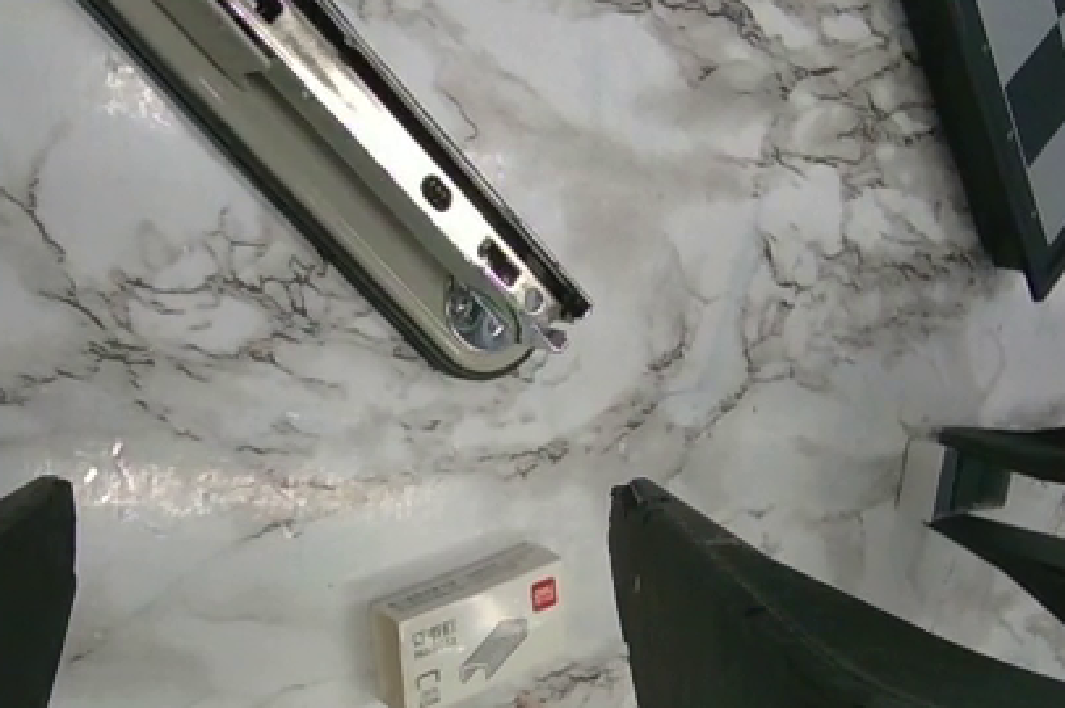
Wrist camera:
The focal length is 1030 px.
How wide is the small labelled box at pixel (476, 628), so I know how far to open the claw?
Answer: Somewhere near 0.032 meters.
